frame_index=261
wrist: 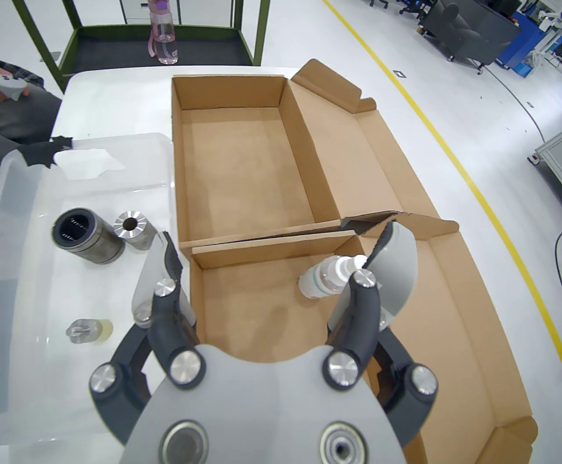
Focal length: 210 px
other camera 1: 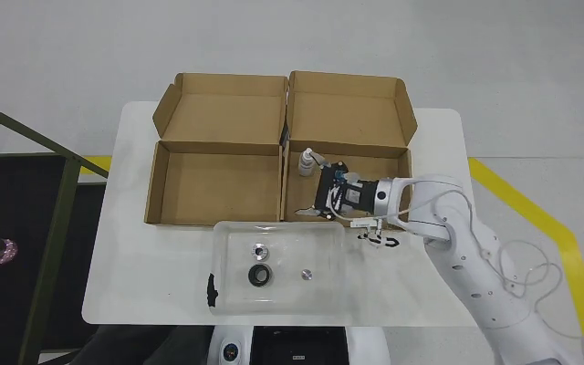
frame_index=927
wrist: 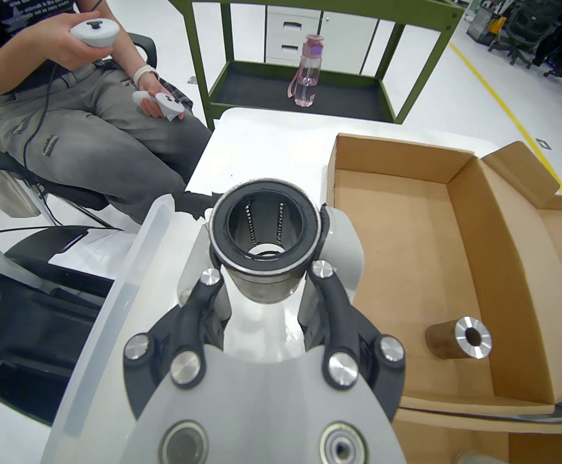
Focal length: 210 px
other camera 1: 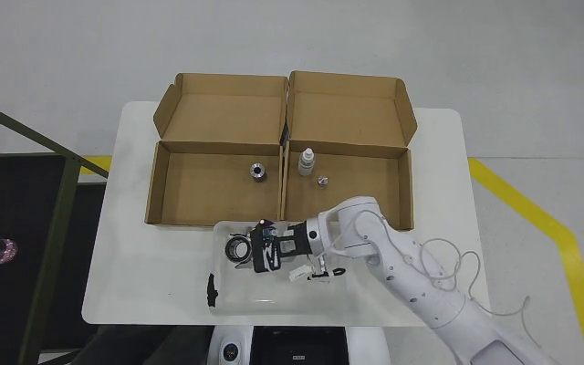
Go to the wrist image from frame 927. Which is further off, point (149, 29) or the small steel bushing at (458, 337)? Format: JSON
{"value": "point (149, 29)"}
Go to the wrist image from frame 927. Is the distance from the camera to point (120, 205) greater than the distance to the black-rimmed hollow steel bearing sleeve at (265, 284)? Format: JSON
{"value": true}
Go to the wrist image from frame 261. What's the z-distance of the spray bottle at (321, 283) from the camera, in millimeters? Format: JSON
{"value_mm": 224}
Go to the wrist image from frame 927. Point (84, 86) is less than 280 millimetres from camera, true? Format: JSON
{"value": false}
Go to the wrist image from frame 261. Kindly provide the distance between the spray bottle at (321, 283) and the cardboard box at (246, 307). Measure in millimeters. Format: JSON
{"value_mm": 116}
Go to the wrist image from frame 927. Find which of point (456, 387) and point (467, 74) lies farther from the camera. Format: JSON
{"value": "point (467, 74)"}
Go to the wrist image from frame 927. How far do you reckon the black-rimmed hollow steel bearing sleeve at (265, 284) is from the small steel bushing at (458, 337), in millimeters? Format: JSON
{"value_mm": 214}
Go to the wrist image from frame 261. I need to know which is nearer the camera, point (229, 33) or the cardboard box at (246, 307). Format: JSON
{"value": "cardboard box at (246, 307)"}
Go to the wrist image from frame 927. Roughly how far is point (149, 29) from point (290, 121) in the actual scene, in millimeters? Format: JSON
{"value_mm": 3012}
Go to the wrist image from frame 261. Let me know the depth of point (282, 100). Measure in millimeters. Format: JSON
{"value_mm": 428}
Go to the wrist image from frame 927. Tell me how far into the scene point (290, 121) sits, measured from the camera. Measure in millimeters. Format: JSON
{"value_mm": 436}
